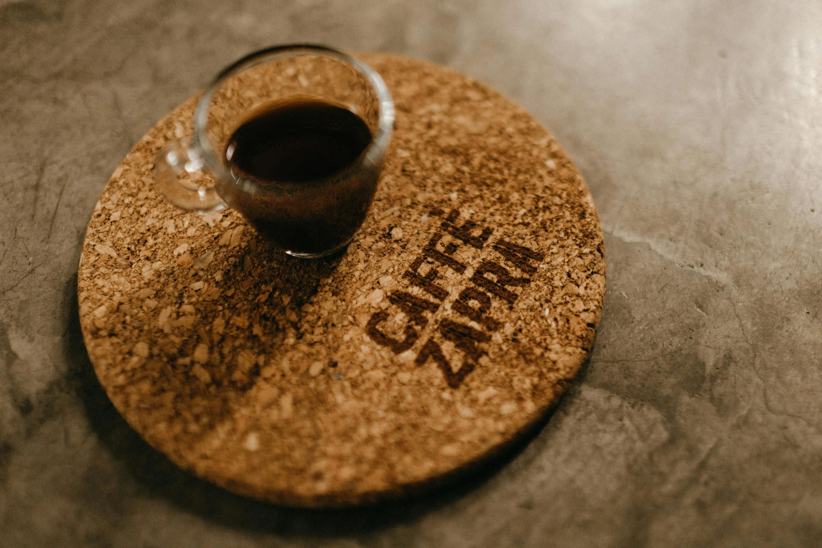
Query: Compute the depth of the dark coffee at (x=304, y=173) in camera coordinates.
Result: 20.8 centimeters.
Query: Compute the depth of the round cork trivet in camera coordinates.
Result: 21.6 centimeters.
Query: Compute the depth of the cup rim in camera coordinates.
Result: 20.8 centimeters.
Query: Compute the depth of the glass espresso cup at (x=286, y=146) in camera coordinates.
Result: 21.4 centimeters.
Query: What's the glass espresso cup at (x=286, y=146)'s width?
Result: 8.5 centimeters.
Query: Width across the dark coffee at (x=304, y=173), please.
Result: 5.2 centimeters.
